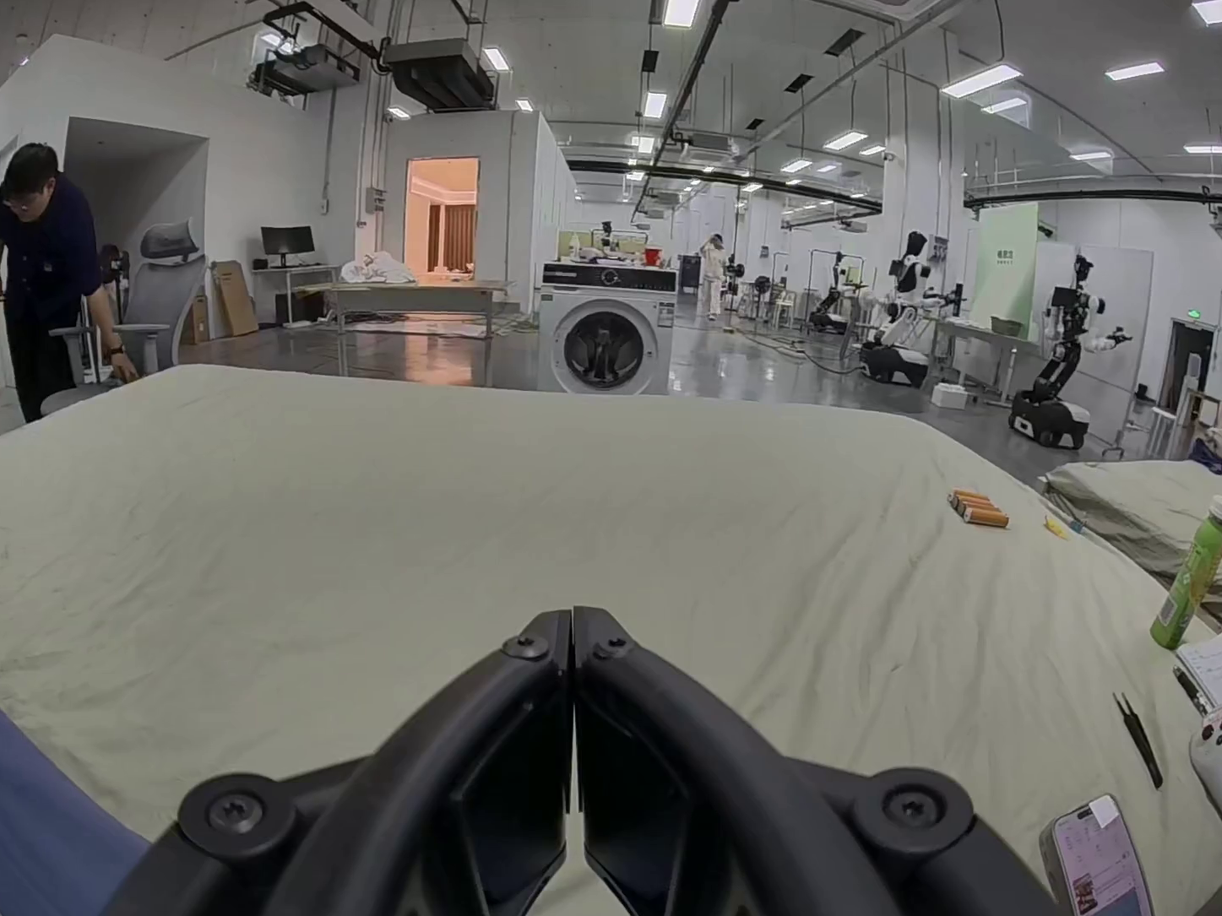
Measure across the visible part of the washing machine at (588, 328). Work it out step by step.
Actual size ~ 57.0 cm
Endpoints: (539, 325), (671, 333)
Size in pixels = sqrt((671 - 539)**2 + (333 - 325)**2) = 132 px
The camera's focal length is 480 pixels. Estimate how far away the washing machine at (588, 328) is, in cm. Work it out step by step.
Distance from the camera = focal length * actual size / size in pixels = 480 * 57.0 / 132 = 207.3 cm
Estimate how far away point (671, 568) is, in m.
0.443
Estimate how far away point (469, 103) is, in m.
5.773
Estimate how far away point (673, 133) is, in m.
7.262
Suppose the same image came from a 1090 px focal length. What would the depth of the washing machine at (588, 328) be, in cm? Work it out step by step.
Distance from the camera = focal length * actual size / size in pixels = 1090 * 57.0 / 132 = 470.7 cm
